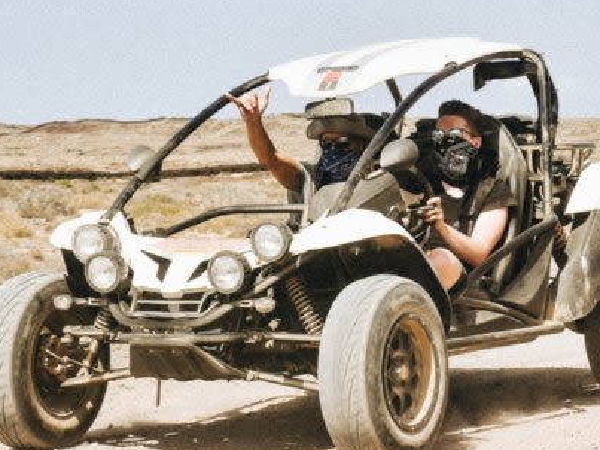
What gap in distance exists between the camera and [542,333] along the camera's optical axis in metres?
8.51

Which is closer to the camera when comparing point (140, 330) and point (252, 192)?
point (140, 330)

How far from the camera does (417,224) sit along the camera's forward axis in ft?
26.0

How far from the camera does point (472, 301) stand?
26.7 ft

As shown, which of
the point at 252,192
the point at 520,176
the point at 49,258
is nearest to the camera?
the point at 520,176

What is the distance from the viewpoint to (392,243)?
7.32 metres

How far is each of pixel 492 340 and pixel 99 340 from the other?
218cm

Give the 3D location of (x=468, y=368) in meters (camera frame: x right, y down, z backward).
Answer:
(1.27, 1.09, -11.05)

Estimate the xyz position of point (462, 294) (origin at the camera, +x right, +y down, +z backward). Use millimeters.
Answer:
(886, 378, -7976)

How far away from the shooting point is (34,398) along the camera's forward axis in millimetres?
7626

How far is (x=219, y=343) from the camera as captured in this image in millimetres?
7174

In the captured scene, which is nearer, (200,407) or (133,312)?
(133,312)

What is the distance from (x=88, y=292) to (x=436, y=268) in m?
1.88

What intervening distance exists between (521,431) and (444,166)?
5.15 feet

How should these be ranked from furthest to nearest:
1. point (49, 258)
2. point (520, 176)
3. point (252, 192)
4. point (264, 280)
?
point (252, 192), point (49, 258), point (520, 176), point (264, 280)

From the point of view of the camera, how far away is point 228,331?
7186 mm

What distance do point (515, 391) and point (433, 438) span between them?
8.73 feet

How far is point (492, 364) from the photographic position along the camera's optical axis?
11245mm

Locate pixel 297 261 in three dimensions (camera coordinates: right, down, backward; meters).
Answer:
(-0.01, 0.18, -7.14)

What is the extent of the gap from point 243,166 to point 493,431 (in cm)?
6024

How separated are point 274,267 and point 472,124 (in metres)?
1.93

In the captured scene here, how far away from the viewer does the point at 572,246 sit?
877 centimetres

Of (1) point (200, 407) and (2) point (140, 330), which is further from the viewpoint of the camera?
(1) point (200, 407)
